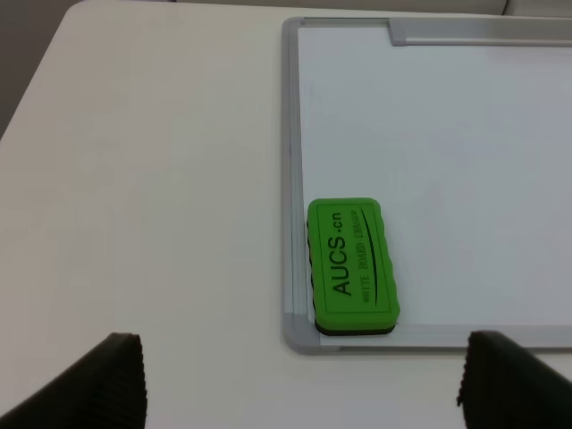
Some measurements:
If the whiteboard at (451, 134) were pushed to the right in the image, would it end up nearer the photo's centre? no
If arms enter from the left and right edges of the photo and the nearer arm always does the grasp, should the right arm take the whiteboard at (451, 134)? yes
